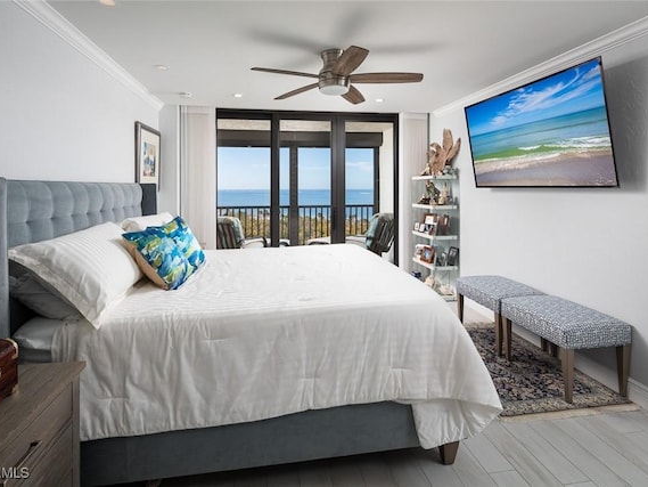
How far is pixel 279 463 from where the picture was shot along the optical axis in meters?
1.81

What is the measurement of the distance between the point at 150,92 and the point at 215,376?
12.0 ft

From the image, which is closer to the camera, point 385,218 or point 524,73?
point 524,73

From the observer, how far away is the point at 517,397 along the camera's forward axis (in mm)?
2685

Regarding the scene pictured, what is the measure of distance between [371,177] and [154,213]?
3000 millimetres

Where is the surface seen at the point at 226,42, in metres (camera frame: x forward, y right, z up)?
(2.86, -0.70, 1.44)

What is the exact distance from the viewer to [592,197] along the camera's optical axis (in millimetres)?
2995

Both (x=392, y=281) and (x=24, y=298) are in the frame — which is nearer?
(x=24, y=298)

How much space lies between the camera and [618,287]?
2.79 meters

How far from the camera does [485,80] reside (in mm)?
3910

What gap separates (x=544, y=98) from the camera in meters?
3.10

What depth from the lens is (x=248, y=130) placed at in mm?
5346

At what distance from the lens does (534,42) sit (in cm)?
293

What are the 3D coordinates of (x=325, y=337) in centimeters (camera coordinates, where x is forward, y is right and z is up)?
(179, 0, -42)

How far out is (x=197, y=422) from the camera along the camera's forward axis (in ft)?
5.48

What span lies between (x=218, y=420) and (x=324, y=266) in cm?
142

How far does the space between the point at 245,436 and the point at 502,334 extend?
2462 millimetres

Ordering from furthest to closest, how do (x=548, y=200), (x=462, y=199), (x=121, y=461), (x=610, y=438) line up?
(x=462, y=199), (x=548, y=200), (x=610, y=438), (x=121, y=461)

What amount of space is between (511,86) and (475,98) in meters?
0.62

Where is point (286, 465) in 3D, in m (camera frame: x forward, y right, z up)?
(2.00, -0.19, -1.11)

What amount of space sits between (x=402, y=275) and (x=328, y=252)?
1066 millimetres

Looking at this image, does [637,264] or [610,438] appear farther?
[637,264]

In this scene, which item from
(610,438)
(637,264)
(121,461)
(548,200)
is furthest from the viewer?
(548,200)
